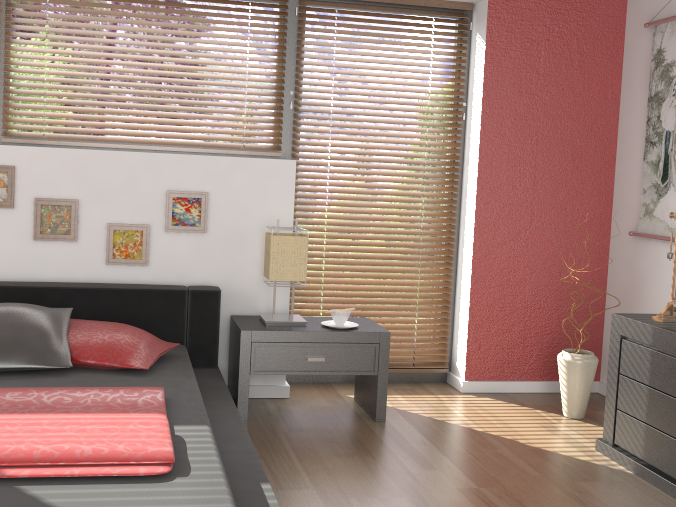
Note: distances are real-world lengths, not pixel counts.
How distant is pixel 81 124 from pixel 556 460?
2744 millimetres

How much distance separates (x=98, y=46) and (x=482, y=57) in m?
2.00

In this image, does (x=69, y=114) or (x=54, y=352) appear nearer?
(x=54, y=352)

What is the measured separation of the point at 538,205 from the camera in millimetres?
4835

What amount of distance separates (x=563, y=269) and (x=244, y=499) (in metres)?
2.45

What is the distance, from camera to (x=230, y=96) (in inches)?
180

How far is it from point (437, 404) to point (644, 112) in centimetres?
186

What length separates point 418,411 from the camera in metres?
4.40

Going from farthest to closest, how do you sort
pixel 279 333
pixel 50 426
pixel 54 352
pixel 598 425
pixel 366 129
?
pixel 366 129 > pixel 598 425 > pixel 279 333 > pixel 54 352 > pixel 50 426

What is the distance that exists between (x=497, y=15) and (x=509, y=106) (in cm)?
48

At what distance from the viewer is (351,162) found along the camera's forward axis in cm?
481

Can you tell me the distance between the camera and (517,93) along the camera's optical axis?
474 centimetres

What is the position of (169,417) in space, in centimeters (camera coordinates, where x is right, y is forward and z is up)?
(-56, 295, -55)

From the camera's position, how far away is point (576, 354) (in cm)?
438

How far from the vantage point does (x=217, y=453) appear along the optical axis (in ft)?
8.62

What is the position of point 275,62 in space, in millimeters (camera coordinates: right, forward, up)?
(-326, 4589, 996)

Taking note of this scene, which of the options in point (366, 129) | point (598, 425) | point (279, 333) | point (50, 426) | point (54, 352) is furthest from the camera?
point (366, 129)

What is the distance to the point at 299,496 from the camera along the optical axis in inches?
125

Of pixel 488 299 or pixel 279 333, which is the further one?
pixel 488 299

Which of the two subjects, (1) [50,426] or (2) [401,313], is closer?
(1) [50,426]

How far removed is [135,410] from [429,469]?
49.2 inches

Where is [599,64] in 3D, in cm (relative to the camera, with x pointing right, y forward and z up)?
(141, 484, 102)

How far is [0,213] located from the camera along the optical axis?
13.4 ft
